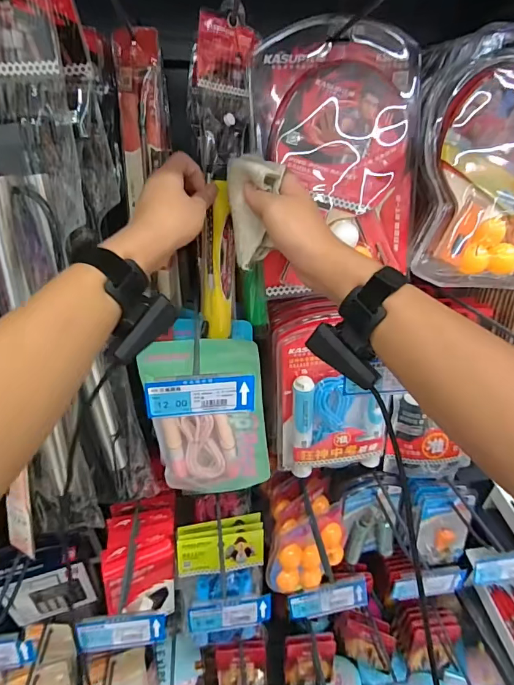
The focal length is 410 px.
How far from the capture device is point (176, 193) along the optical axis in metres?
0.377

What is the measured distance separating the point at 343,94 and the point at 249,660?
2.958 feet

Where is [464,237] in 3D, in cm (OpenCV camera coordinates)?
(24.7, -12.6, 47.3)

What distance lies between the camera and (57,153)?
35.8 cm

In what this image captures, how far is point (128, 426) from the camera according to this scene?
581 mm

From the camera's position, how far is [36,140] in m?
0.347

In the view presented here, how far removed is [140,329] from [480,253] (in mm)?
401

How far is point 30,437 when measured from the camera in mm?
266

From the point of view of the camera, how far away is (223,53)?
0.395m

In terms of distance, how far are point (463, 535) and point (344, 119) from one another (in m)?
0.700

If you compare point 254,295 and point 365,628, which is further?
point 365,628

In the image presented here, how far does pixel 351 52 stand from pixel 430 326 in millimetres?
336

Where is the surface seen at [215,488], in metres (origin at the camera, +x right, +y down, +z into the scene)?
(-0.061, 0.214, 0.635)

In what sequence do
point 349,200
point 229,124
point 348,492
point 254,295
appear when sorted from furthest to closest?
1. point 348,492
2. point 254,295
3. point 349,200
4. point 229,124

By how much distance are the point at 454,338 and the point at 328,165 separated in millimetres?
266

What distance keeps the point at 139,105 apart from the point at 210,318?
26.6cm

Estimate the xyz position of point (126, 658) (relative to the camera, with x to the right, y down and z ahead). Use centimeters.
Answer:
(-22.2, 53.2, 75.5)

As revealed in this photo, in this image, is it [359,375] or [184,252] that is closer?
[359,375]

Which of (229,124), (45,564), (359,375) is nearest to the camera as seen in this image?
(359,375)

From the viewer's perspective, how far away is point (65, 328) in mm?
279

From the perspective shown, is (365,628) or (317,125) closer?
(317,125)

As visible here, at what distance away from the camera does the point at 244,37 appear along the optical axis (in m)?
0.403

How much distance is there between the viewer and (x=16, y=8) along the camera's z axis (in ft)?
1.000
